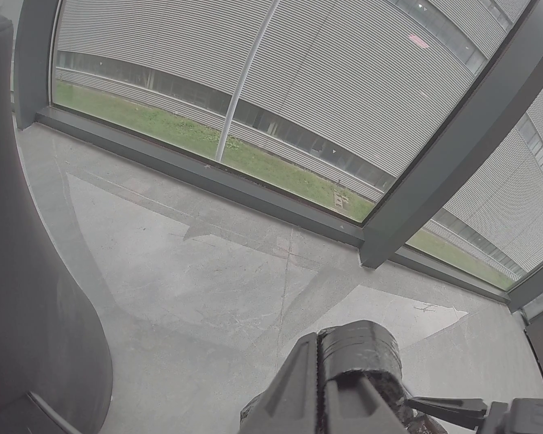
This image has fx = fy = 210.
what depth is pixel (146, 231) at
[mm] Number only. 500
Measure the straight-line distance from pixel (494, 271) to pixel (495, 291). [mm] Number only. 188
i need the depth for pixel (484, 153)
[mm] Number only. 346
